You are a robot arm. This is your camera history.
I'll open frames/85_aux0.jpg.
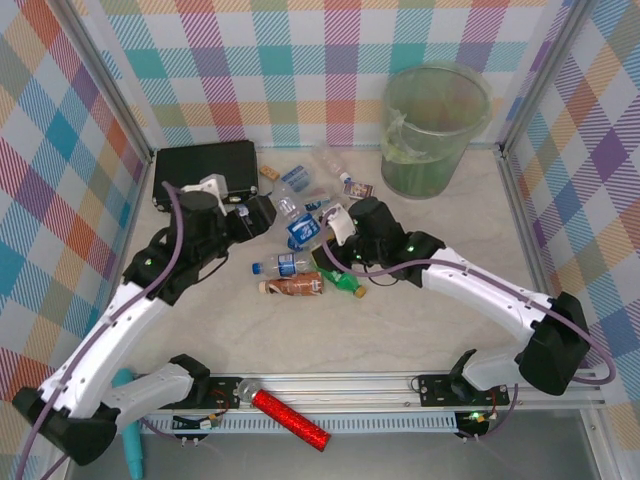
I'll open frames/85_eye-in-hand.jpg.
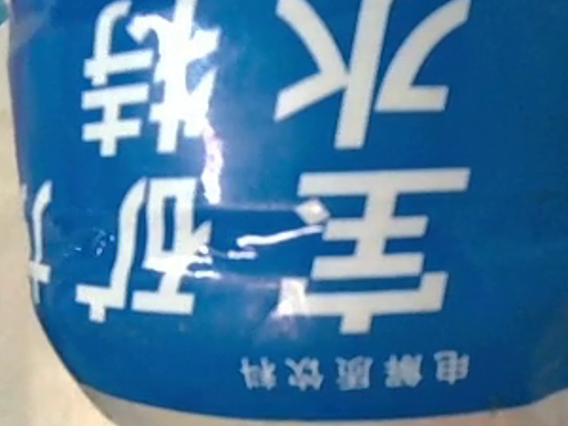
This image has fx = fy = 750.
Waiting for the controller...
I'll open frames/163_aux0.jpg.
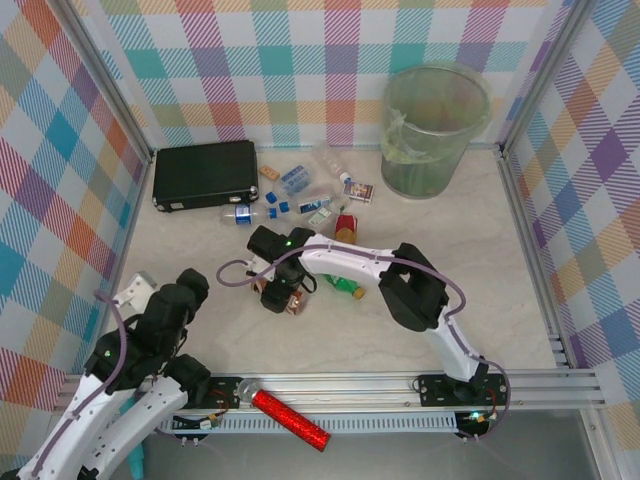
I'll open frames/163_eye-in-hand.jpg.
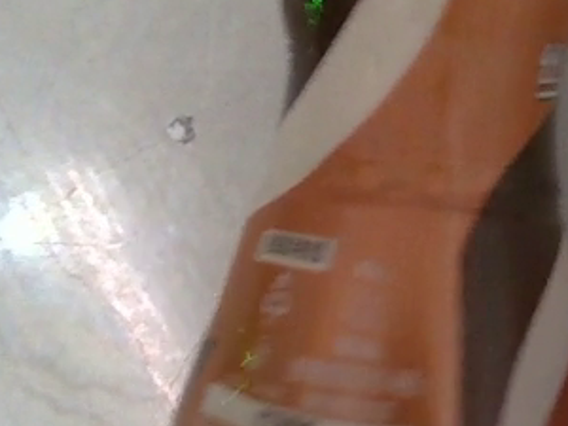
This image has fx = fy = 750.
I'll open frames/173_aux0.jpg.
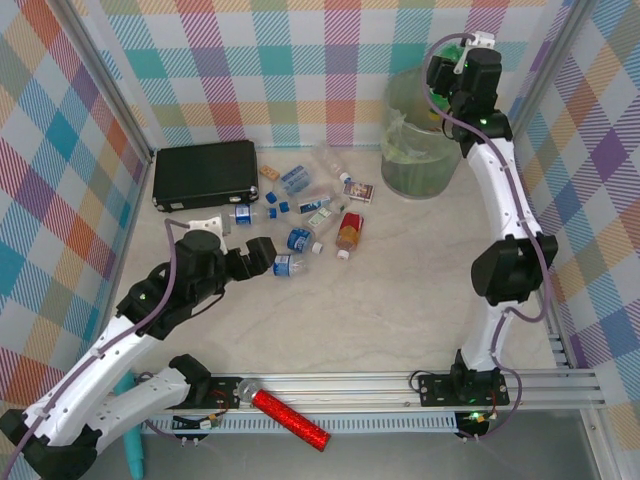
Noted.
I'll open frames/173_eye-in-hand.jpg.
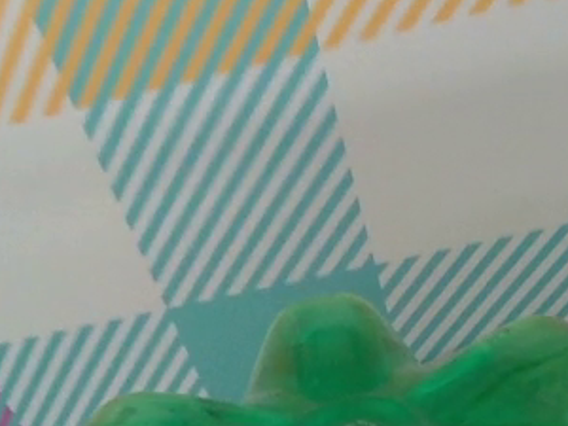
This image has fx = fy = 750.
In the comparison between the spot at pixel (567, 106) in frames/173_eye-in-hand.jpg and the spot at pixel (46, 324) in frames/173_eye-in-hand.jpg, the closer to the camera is the spot at pixel (567, 106) in frames/173_eye-in-hand.jpg.
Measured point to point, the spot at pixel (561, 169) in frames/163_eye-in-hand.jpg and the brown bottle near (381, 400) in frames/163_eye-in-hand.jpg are 6 cm apart.
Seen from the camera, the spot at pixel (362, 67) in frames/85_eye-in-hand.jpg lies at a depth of 5 cm.
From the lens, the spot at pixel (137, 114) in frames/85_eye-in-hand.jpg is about 5 cm away.
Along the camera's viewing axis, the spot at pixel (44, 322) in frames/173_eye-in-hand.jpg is 32 cm out.
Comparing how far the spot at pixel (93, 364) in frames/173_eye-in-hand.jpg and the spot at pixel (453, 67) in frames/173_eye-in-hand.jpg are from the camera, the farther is the spot at pixel (93, 364) in frames/173_eye-in-hand.jpg.
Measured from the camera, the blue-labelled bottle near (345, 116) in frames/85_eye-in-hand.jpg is 5 cm away.
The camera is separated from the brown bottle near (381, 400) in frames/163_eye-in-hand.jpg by 7 cm.
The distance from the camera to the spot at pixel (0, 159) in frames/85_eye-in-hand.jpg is 51 cm.
